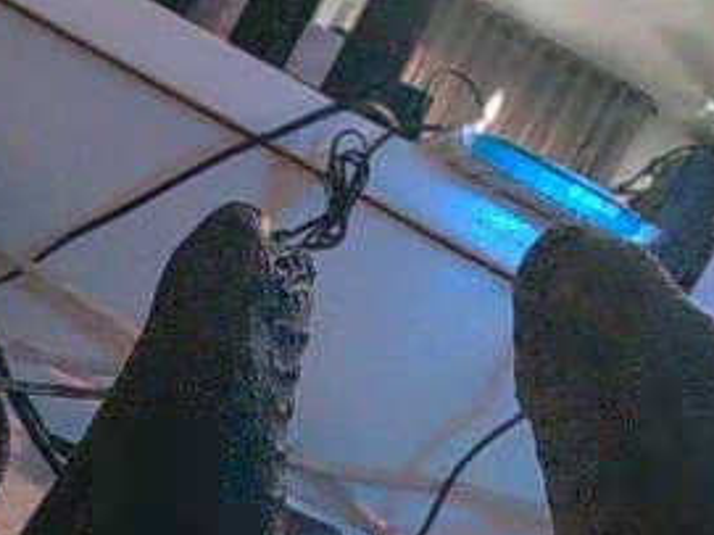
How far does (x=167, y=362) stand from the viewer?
0.076 meters

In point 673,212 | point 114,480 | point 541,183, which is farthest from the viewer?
point 673,212

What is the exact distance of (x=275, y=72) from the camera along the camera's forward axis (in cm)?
53.5

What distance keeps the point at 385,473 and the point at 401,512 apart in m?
0.027

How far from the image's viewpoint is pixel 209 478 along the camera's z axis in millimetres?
68

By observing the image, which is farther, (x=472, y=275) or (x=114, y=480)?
(x=472, y=275)

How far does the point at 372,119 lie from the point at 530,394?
1.521 ft

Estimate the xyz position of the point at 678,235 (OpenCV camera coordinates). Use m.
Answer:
(0.188, -0.019, 0.627)

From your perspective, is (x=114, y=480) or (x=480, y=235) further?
(x=480, y=235)

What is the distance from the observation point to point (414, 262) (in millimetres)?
552

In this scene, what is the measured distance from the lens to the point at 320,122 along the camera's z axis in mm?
541

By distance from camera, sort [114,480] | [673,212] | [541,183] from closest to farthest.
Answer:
[114,480], [541,183], [673,212]

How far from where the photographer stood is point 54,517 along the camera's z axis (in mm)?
68

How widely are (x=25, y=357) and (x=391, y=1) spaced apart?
10.90 inches

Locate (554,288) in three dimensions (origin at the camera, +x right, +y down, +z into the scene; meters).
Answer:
(0.017, 0.002, 0.092)

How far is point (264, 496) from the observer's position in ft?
0.236

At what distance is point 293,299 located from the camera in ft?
0.321

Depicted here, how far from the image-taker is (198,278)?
3.37 inches

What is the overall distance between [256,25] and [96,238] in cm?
15.8

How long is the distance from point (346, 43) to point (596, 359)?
51.5cm

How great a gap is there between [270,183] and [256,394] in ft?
1.555

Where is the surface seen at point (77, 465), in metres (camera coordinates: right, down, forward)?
(-0.019, 0.013, 0.072)
